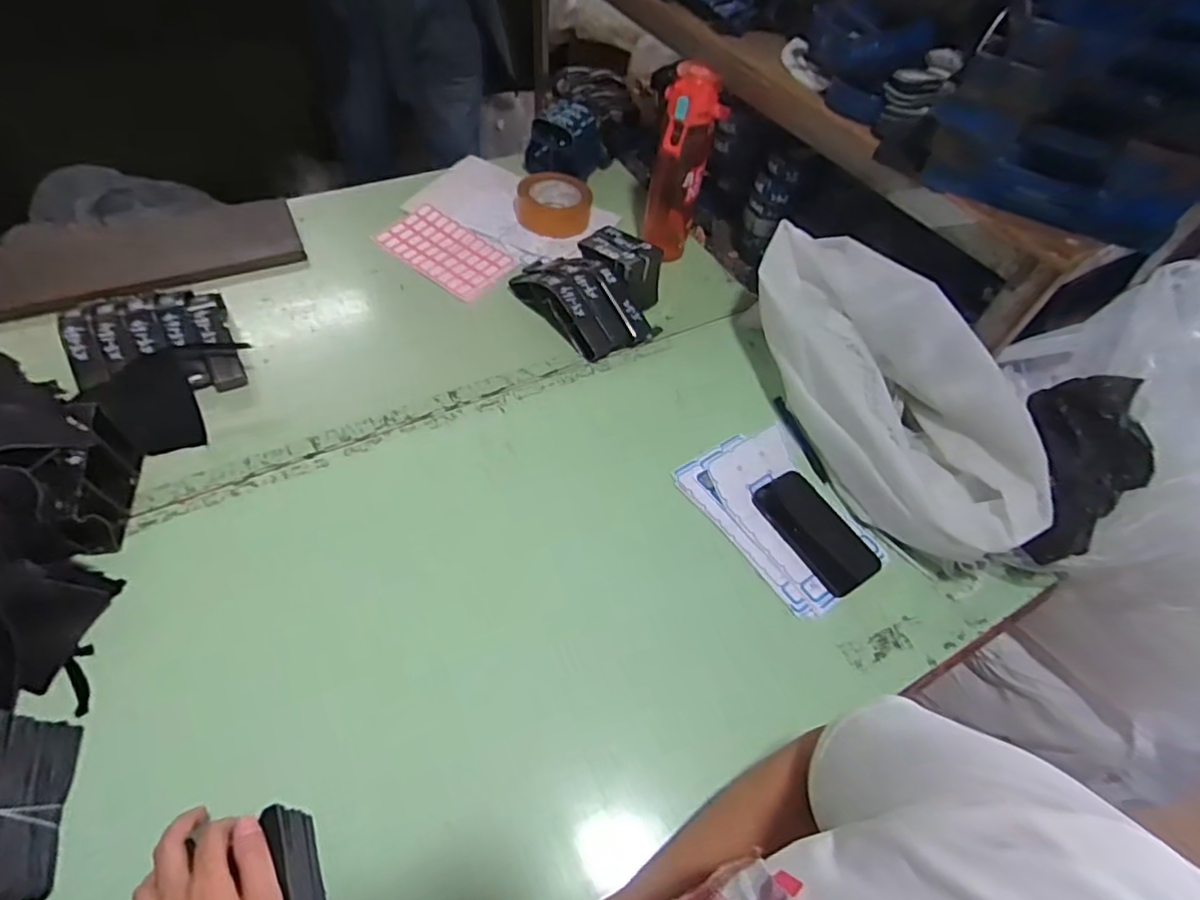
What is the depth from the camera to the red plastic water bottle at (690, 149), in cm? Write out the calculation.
Edge pixels: (709, 67), (650, 244)
Physical span across the line of sight: about 27.8 cm
Span in the image = sqrt((709 - 650)^2 + (244 - 67)^2) = 187 px
Focal length: about 600 px
Depth = focal length * physical span / span in the image = 600 * 27.8 / 187 = 89.2 cm
